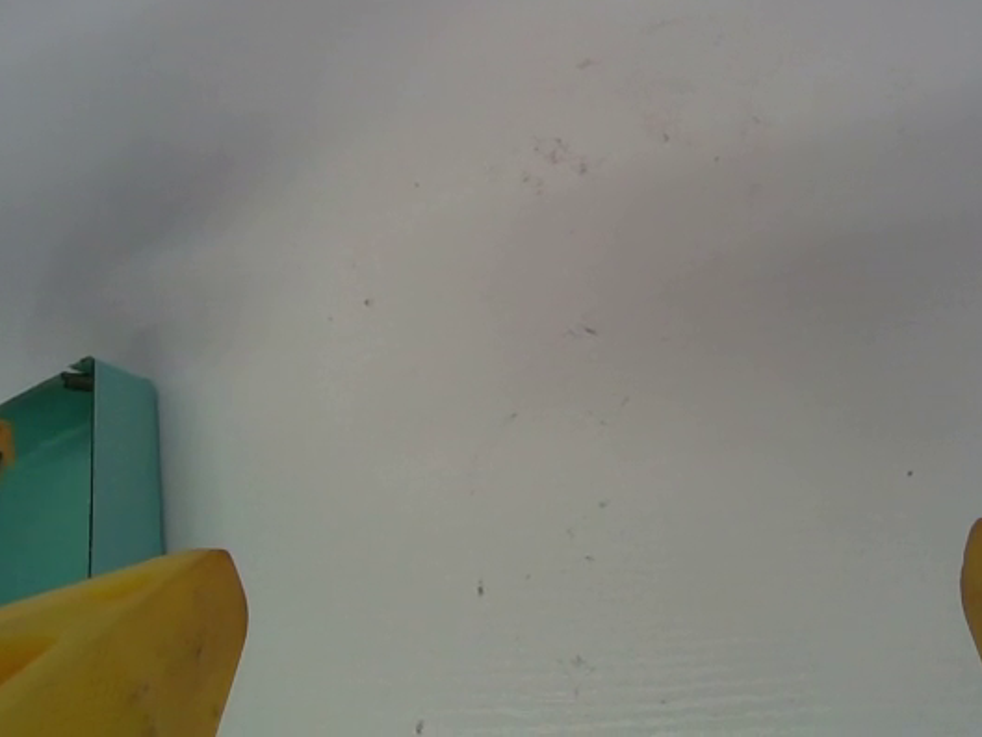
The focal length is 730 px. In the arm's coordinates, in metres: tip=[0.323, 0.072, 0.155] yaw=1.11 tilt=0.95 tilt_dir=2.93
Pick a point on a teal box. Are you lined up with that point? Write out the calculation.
Teal box: at (75, 513)
Where the gripper would land if lowered straight down: (744, 607)
Gap right in the picture: about -0.278 m
Gap up in the picture: about 0.041 m
Picture right, in the arm's axes = (cos(yaw), sin(yaw)) = (cos(1.11), sin(1.11)) = (0.445, 0.896)
Picture up, in the arm's axes = (-sin(yaw), cos(yaw)) = (-0.896, 0.445)
Move = gap right * picture right + gap up * picture up = -0.278 * (0.445, 0.896) + 0.041 * (-0.896, 0.445) = (-0.160, -0.231) m
Target = tip + move = (0.323, 0.072) + (-0.160, -0.231) = (0.163, -0.159) m
Length of the move = sqrt((-0.160)^2 + (-0.231)^2) = 0.281 m
Lined up (within 0.02 m)? 0.281 >= 0.02, so no
